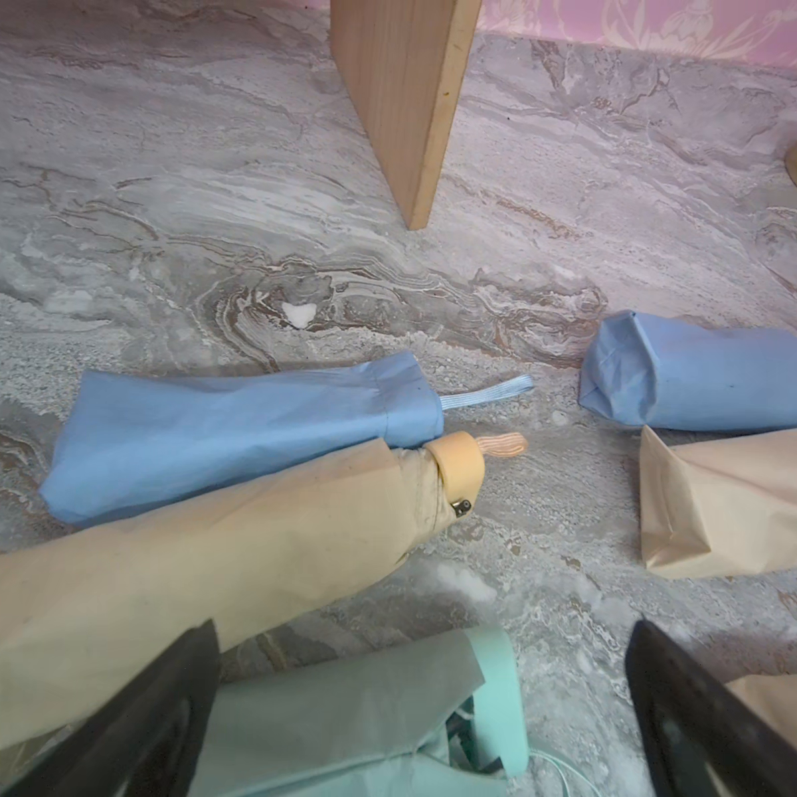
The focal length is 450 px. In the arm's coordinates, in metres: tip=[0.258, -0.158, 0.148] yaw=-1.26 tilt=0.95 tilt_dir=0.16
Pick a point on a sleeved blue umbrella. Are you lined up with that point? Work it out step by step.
Sleeved blue umbrella: at (238, 443)
Spot straight below the gripper: (363, 636)
Error right in the picture ≈ -0.061 m
Error up in the picture ≈ 0.070 m
Picture right, in the arm's axes = (cos(yaw), sin(yaw)) = (cos(-1.26), sin(-1.26)) = (0.306, -0.952)
Picture up, in the arm's axes = (-sin(yaw), cos(yaw)) = (0.952, 0.306)
Move = error right · picture right + error up · picture up = -0.061 · (0.306, -0.952) + 0.070 · (0.952, 0.306) = (0.048, 0.079) m
Goal = tip + move = (0.258, -0.158) + (0.048, 0.079) = (0.306, -0.079) m
Length of the move = √(0.048² + 0.079²) = 0.092 m
Lined up (within 0.02 m)? 0.092 ≥ 0.02, so no
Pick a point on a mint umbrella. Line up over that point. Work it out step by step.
Mint umbrella: at (354, 718)
Spot straight below the gripper: (363, 636)
Error right in the picture ≈ -0.007 m
Error up in the picture ≈ -0.024 m
Picture right, in the arm's axes = (cos(yaw), sin(yaw)) = (cos(-1.26), sin(-1.26)) = (0.306, -0.952)
Picture up, in the arm's axes = (-sin(yaw), cos(yaw)) = (0.952, 0.306)
Move = error right · picture right + error up · picture up = -0.007 · (0.306, -0.952) + (-0.024) · (0.952, 0.306) = (-0.025, -0.001) m
Goal = tip + move = (0.258, -0.158) + (-0.025, -0.001) = (0.233, -0.159) m
Length of the move = √((-0.025)² + (-0.001)²) = 0.025 m
Lined up to begin with (within 0.02 m)? 0.025 ≥ 0.02, so no
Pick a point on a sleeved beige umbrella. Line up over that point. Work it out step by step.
Sleeved beige umbrella: at (202, 572)
Spot straight below the gripper: (363, 636)
Error right in the picture ≈ -0.065 m
Error up in the picture ≈ 0.021 m
Picture right, in the arm's axes = (cos(yaw), sin(yaw)) = (cos(-1.26), sin(-1.26)) = (0.306, -0.952)
Picture up, in the arm's axes = (-sin(yaw), cos(yaw)) = (0.952, 0.306)
Move = error right · picture right + error up · picture up = -0.065 · (0.306, -0.952) + 0.021 · (0.952, 0.306) = (0.000, 0.068) m
Goal = tip + move = (0.258, -0.158) + (0.000, 0.068) = (0.258, -0.090) m
Length of the move = √(0.000² + 0.068²) = 0.068 m
Lined up to begin with (within 0.02 m)? 0.068 ≥ 0.02, so no
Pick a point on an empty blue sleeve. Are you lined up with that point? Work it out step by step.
Empty blue sleeve: at (700, 386)
Spot straight below the gripper: (363, 636)
Error right in the picture ≈ 0.183 m
Error up in the picture ≈ 0.120 m
Picture right, in the arm's axes = (cos(yaw), sin(yaw)) = (cos(-1.26), sin(-1.26)) = (0.306, -0.952)
Picture up, in the arm's axes = (-sin(yaw), cos(yaw)) = (0.952, 0.306)
Move = error right · picture right + error up · picture up = 0.183 · (0.306, -0.952) + 0.120 · (0.952, 0.306) = (0.170, -0.137) m
Goal = tip + move = (0.258, -0.158) + (0.170, -0.137) = (0.428, -0.295) m
Length of the move = √(0.170² + (-0.137)²) = 0.218 m
Lined up (within 0.02 m)? 0.218 ≥ 0.02, so no
